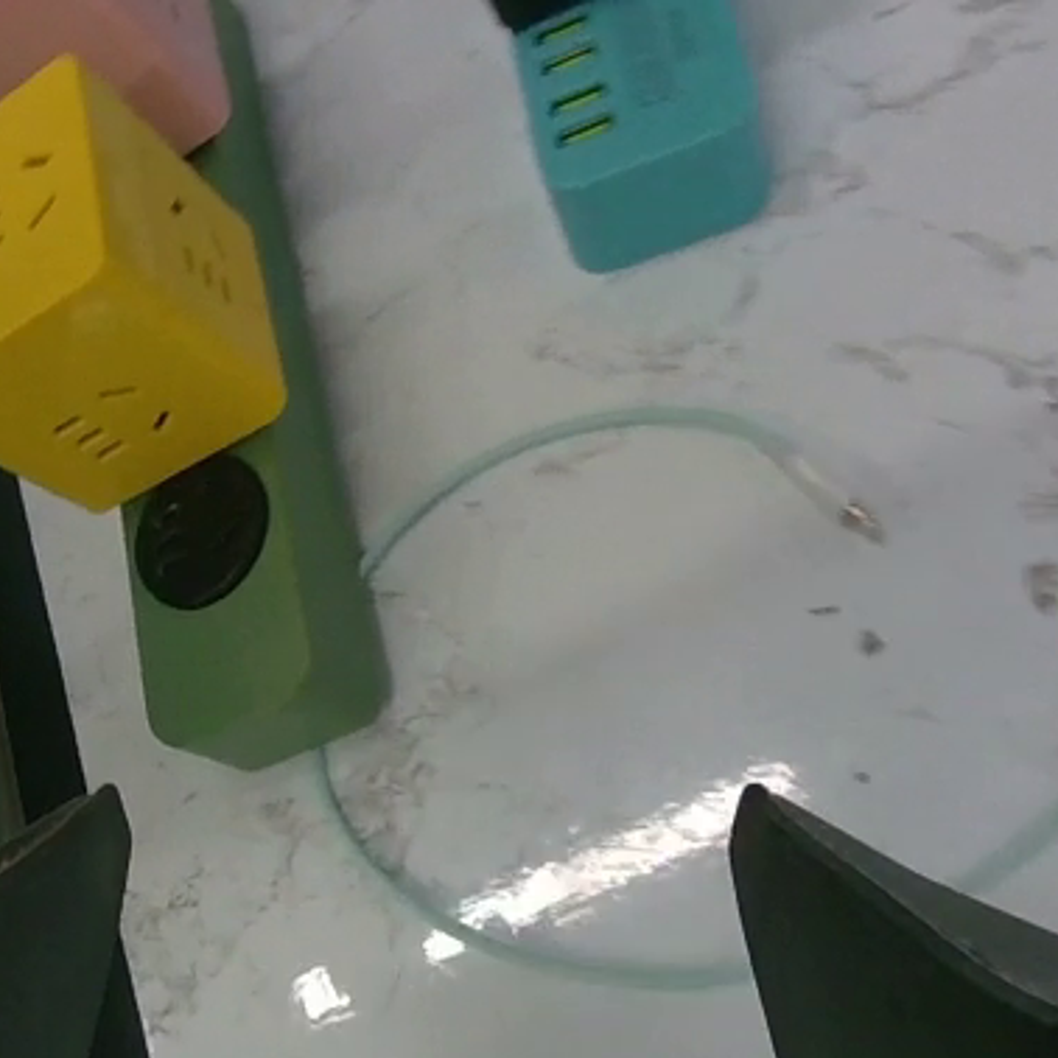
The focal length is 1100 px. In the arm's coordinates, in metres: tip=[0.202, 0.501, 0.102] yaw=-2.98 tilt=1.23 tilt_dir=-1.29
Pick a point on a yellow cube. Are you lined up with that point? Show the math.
Yellow cube: at (74, 314)
Going straight down, the gripper lands at: (570, 909)
Offset right in the picture ≈ -0.068 m
Offset up in the picture ≈ 0.102 m
Picture right, in the arm's axes = (cos(yaw), sin(yaw)) = (cos(-2.98), sin(-2.98)) = (-0.987, -0.161)
Picture up, in the arm's axes = (-sin(yaw), cos(yaw)) = (0.161, -0.987)
Move = offset right * picture right + offset up * picture up = -0.068 * (-0.987, -0.161) + 0.102 * (0.161, -0.987) = (0.084, -0.090) m
New position = tip + move = (0.202, 0.501) + (0.084, -0.090) = (0.286, 0.411) m
Length of the move = sqrt(0.084^2 + (-0.090)^2) = 0.123 m
Lined up (within 0.02 m)? 0.123 >= 0.02, so no
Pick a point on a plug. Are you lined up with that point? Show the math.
Plug: at (642, 85)
Going straight down, the gripper lands at: (570, 909)
Offset right in the picture ≈ 0.034 m
Offset up in the picture ≈ 0.174 m
Picture right, in the arm's axes = (cos(yaw), sin(yaw)) = (cos(-2.98), sin(-2.98)) = (-0.987, -0.161)
Picture up, in the arm's axes = (-sin(yaw), cos(yaw)) = (0.161, -0.987)
Move = offset right * picture right + offset up * picture up = 0.034 * (-0.987, -0.161) + 0.174 * (0.161, -0.987) = (-0.006, -0.177) m
New position = tip + move = (0.202, 0.501) + (-0.006, -0.177) = (0.196, 0.324) m
Length of the move = sqrt((-0.006)^2 + (-0.177)^2) = 0.177 m
Lined up (within 0.02 m)? 0.177 >= 0.02, so no
